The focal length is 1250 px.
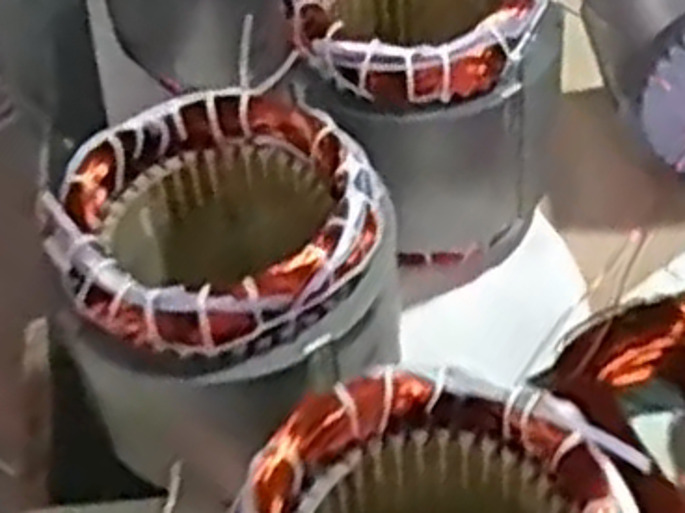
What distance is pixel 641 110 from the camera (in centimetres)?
70.0

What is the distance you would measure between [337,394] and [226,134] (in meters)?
0.18

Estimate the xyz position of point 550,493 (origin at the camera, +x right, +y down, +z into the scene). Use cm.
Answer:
(8.1, 9.2, 48.7)

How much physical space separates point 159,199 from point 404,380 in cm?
18.9

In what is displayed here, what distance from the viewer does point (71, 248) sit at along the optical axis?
1.771 feet

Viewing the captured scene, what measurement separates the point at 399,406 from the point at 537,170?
0.26 m

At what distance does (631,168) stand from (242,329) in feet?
1.17

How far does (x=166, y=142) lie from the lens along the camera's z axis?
61.6 centimetres

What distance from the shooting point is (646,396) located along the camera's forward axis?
2.221ft

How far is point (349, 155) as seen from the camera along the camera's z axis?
0.58 metres

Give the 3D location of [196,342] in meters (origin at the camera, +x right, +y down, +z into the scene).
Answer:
(-0.061, 0.036, 0.543)

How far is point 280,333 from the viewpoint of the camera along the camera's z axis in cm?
54.7

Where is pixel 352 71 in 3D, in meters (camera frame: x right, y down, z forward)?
(0.006, -0.096, 0.646)

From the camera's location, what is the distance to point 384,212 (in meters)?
0.57

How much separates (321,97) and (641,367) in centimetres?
22.3

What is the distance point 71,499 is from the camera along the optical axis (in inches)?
26.05

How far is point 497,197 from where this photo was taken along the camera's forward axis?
71.6 cm
